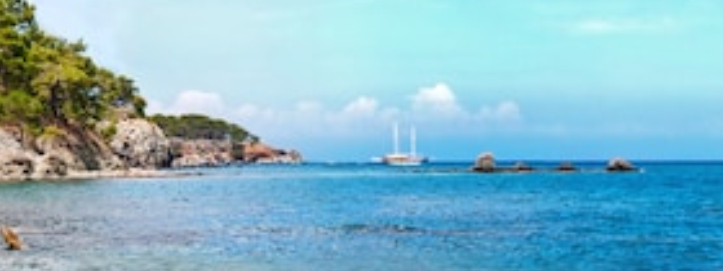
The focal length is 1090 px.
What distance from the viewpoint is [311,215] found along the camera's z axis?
206 ft

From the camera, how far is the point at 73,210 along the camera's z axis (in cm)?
6002

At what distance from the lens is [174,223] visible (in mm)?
52009

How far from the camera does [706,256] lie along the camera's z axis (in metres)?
38.8

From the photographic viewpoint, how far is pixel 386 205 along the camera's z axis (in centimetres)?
7743

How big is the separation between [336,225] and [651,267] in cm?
2137

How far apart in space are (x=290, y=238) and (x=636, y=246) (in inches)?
531

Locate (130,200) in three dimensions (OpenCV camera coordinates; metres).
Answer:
(-16.07, 4.49, 74.53)

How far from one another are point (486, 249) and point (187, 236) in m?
12.3

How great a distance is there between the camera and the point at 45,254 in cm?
3493

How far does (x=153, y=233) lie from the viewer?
148 ft

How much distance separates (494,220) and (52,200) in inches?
1202

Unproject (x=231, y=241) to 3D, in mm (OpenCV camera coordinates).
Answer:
(-5109, 4132, 42228)

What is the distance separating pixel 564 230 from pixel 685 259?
13118mm

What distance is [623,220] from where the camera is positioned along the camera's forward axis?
2348 inches

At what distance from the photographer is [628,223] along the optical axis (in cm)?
5745

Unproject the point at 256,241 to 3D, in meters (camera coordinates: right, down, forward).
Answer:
(-4.14, 4.16, 42.65)
